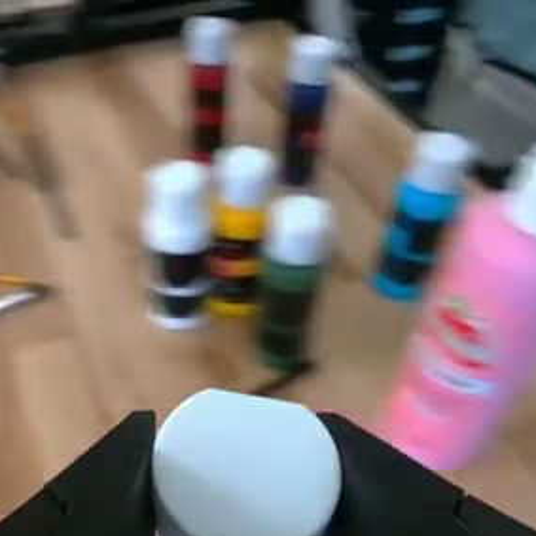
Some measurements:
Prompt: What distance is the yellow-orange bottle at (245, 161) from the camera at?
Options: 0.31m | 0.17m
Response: 0.31m

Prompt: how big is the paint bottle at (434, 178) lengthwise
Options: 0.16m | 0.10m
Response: 0.10m

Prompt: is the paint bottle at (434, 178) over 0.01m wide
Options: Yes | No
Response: Yes

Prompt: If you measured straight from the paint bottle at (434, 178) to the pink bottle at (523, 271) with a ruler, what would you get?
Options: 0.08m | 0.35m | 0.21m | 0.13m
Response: 0.13m

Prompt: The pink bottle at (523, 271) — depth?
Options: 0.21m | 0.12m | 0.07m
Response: 0.21m

